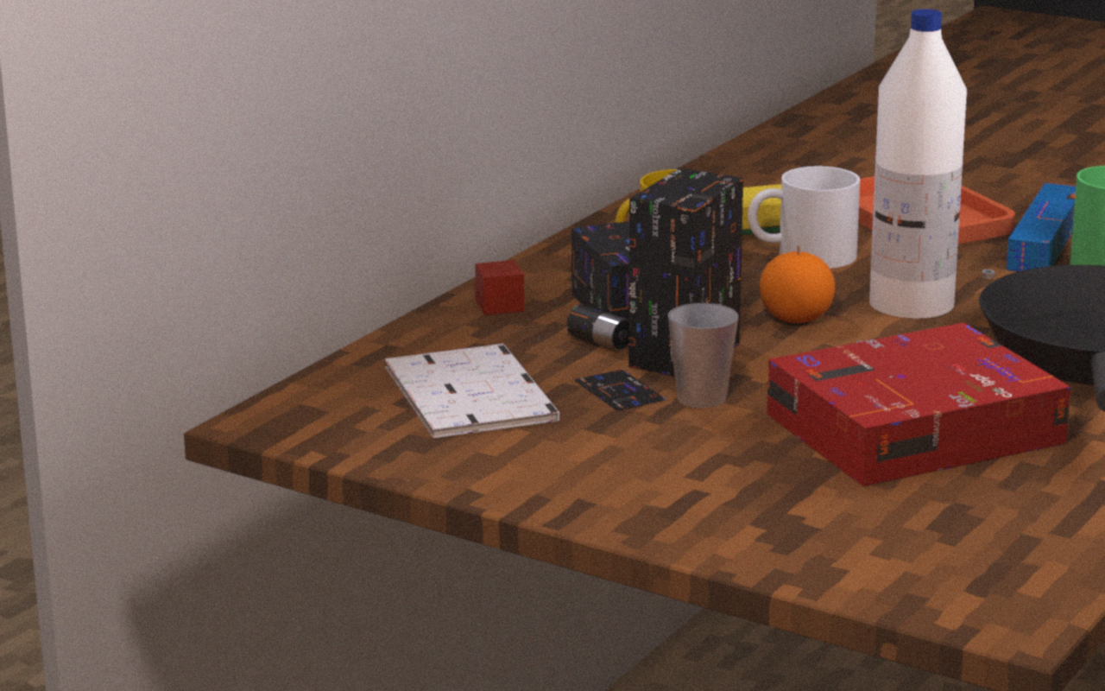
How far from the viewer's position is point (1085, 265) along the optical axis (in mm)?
2548

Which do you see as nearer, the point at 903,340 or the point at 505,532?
the point at 505,532

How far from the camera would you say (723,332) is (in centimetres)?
229.3

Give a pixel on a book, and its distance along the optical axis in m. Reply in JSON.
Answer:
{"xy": [470, 390], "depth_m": 2.346}

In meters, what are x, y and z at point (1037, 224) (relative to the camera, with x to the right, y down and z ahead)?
(0.531, -0.133, 2.692)

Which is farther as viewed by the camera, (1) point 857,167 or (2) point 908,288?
(1) point 857,167

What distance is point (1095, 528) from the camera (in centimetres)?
208.6

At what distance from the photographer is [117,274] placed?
8.002 ft

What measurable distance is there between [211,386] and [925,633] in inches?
37.90

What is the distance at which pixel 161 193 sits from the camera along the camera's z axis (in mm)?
2472

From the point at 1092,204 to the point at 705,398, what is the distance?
0.54 metres

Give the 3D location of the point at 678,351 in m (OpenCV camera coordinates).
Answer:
(0.119, 0.006, 2.310)

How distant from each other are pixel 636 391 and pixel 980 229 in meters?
0.58

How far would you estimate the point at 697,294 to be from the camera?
7.755 feet

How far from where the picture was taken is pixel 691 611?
12.181ft

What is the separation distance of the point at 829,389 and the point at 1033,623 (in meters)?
0.36

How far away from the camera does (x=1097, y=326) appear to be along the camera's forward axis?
98.52 inches

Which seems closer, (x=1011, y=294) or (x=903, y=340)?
(x=903, y=340)
